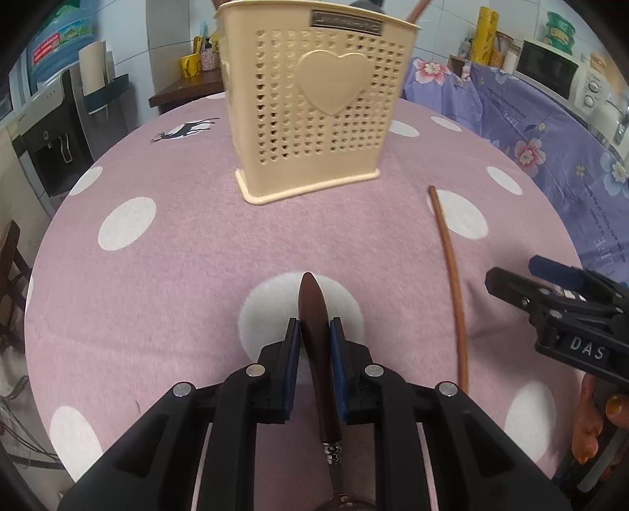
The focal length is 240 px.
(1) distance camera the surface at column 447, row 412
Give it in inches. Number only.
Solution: 2.1
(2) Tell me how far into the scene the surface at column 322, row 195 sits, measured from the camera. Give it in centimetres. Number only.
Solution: 19.9
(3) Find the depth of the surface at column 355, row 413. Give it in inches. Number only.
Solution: 2.5
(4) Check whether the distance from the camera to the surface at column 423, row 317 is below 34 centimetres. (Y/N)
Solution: Y
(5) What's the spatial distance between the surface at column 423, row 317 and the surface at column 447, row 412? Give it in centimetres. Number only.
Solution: 9.0
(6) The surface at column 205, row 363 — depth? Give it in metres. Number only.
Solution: 0.114
